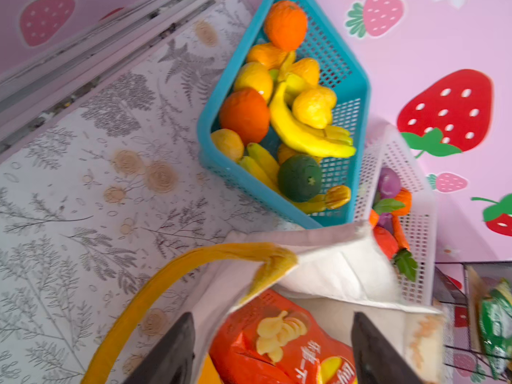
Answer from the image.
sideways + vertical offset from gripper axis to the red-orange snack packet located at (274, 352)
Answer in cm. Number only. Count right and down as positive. (0.2, 14.1)
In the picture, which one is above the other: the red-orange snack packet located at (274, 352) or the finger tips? the finger tips
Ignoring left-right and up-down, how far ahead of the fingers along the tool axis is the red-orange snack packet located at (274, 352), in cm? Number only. 7.5
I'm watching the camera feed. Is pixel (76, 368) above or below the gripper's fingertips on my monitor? below
